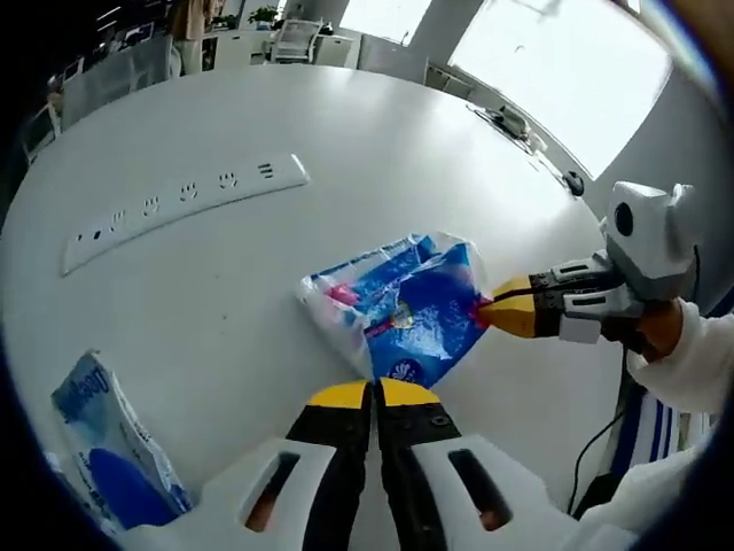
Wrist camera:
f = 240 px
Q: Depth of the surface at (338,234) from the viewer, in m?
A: 0.205 m
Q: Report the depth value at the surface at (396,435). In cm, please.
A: 6.9 cm
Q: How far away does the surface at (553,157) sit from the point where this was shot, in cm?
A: 143.4 cm
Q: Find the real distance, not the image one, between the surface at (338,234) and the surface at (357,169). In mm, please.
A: 109 mm
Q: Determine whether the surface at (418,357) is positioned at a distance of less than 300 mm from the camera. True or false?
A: true
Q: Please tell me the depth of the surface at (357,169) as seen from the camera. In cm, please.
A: 26.7 cm
